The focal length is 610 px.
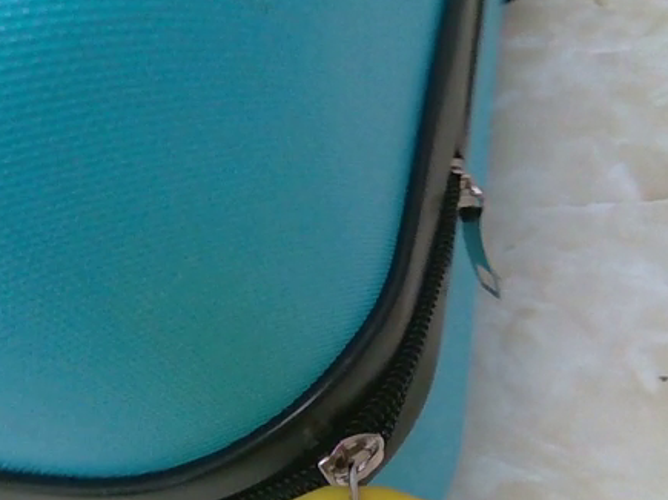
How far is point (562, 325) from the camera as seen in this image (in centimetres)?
22.5

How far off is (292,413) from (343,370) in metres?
0.010

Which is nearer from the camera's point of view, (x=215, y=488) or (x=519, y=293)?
(x=215, y=488)

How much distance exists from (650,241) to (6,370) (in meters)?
0.236

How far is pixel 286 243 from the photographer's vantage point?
8.1 centimetres

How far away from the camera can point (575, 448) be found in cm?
19.3

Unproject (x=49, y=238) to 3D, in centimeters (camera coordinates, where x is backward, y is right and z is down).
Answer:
(-6.6, -3.1, -0.1)

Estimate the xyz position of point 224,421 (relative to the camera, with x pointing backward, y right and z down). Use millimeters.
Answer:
(-88, -16, 25)

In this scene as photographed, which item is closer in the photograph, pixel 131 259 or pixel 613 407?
pixel 131 259

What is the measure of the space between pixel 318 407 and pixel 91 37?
0.060 metres

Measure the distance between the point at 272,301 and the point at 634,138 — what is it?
25.2cm

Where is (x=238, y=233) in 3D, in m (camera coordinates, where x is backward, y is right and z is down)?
(-0.076, -0.012, -0.002)

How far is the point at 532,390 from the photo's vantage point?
212 mm

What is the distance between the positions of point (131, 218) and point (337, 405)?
4.5 cm

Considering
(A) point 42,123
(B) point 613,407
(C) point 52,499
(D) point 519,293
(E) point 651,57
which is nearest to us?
(A) point 42,123

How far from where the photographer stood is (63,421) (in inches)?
3.13

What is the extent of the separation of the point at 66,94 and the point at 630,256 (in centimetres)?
22.8

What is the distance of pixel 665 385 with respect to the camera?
198mm

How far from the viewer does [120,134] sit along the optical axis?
65 mm

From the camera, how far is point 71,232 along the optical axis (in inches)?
2.62

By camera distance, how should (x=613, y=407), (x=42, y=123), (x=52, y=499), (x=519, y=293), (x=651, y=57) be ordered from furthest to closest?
(x=651, y=57), (x=519, y=293), (x=613, y=407), (x=52, y=499), (x=42, y=123)

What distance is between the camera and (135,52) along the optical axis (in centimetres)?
6.2
